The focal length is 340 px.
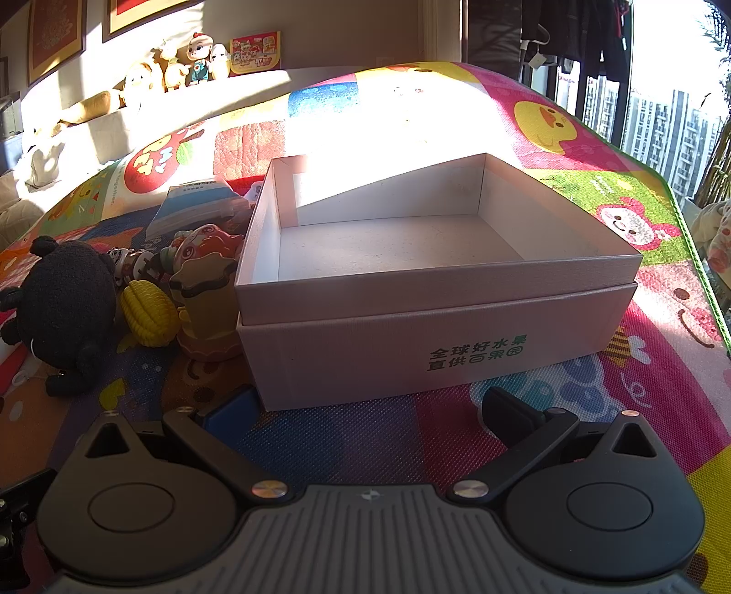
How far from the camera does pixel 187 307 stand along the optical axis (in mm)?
156

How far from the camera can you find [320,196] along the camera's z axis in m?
0.281

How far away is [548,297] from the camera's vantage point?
0.121 m

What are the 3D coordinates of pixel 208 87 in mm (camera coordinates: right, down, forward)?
(-724, -980, 1158)

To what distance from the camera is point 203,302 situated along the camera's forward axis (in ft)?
0.512

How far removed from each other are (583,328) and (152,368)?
0.227m

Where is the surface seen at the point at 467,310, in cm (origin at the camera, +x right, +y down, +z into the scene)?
(3.4, 0.1, 11.5)

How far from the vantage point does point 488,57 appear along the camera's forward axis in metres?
0.991

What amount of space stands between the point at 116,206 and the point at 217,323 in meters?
0.388

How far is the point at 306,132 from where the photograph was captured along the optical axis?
38.0 cm

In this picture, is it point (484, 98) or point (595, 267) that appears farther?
point (484, 98)

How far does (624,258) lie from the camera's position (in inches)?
4.76

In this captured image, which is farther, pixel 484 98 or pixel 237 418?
pixel 484 98

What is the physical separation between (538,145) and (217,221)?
1.381 ft

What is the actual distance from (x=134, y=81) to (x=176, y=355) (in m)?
1.840

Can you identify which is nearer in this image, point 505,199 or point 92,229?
point 505,199

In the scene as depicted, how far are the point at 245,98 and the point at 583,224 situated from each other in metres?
1.452

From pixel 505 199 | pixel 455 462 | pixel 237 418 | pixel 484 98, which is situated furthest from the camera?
pixel 484 98

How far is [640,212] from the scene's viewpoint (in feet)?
1.012

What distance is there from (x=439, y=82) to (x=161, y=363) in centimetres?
50.8

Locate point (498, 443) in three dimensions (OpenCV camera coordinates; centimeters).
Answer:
(5.6, 5.9, 13.4)

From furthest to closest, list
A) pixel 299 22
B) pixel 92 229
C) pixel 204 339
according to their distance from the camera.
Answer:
pixel 299 22, pixel 92 229, pixel 204 339

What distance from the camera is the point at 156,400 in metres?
0.147
